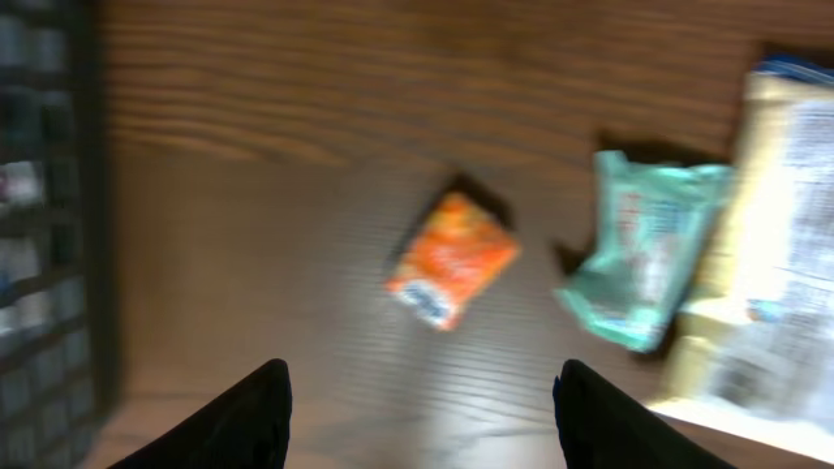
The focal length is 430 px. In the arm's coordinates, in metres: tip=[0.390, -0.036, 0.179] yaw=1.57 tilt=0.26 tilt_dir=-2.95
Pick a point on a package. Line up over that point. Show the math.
Package: at (461, 252)
Spot straight below the gripper: (431, 236)
Error right in the picture ≈ 0.018 m
Error up in the picture ≈ -0.008 m
Picture right, in the arm's axes = (cos(yaw), sin(yaw)) = (cos(1.57), sin(1.57)) = (0.001, 1.000)
Picture up, in the arm's axes = (-sin(yaw), cos(yaw)) = (-1.000, 0.001)
Move = error right * picture right + error up * picture up = 0.018 * (0.001, 1.000) + (-0.008) * (-1.000, 0.001) = (0.008, 0.018) m
Target = tip + move = (0.390, -0.036) + (0.008, 0.018) = (0.398, -0.018) m
Distance to move = sqrt(0.008^2 + 0.018^2) = 0.01970 m
Already lined up (within 0.02 m)? 0.01970 < 0.02, so yes
